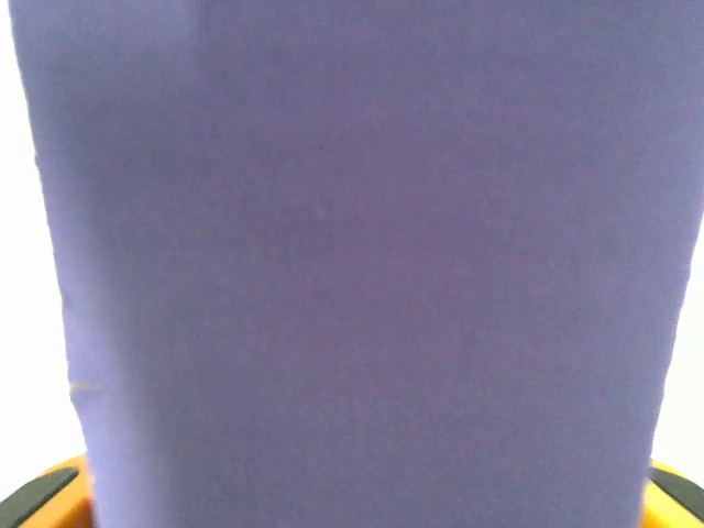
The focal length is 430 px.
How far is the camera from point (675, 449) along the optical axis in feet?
0.91

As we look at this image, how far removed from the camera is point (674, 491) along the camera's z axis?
0.06m

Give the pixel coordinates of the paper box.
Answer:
[362,253]

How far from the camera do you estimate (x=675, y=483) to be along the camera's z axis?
0.06 m

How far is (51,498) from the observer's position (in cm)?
5.7
